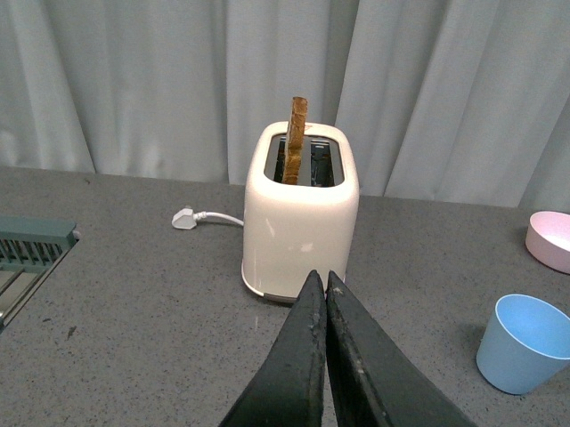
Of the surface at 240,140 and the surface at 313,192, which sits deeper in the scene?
The surface at 240,140.
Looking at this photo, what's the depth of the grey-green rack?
561 mm.
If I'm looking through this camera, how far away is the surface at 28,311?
417 mm.
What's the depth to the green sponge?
Not visible.
